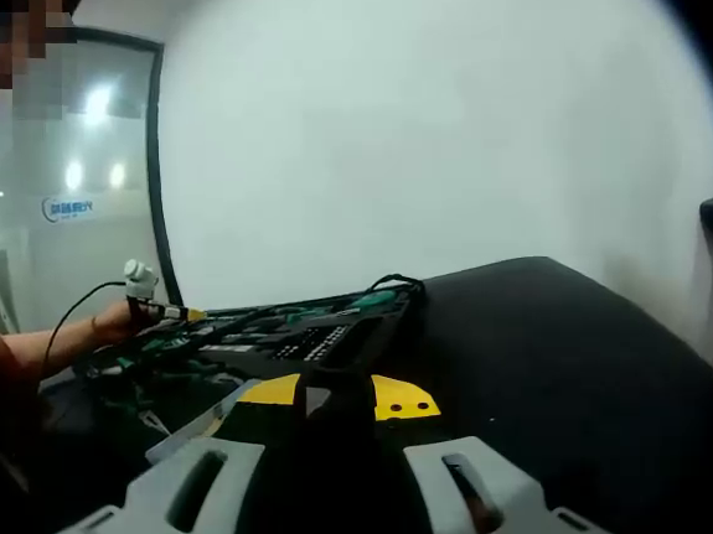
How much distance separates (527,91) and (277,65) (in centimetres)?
68.2

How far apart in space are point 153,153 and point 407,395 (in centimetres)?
134.5

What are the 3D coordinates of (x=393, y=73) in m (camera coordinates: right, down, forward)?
(0.093, -0.448, 0.485)

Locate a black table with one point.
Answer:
(566, 345)

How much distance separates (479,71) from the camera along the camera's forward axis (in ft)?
1.345

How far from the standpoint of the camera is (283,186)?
2.137ft

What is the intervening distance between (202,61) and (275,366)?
3.943 ft

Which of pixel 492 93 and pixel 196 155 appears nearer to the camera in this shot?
pixel 492 93

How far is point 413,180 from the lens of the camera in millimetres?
529

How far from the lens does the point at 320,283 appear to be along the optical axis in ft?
2.181

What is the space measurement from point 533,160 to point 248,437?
60.2cm

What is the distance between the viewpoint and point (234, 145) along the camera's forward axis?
27.24 inches

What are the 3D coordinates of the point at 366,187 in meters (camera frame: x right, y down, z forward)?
(0.023, -0.178, 0.571)

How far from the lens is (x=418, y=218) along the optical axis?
542 mm

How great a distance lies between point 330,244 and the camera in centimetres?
63.3

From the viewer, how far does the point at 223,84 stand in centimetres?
67.0

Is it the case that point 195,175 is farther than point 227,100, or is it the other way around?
point 195,175

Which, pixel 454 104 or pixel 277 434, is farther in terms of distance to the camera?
pixel 454 104
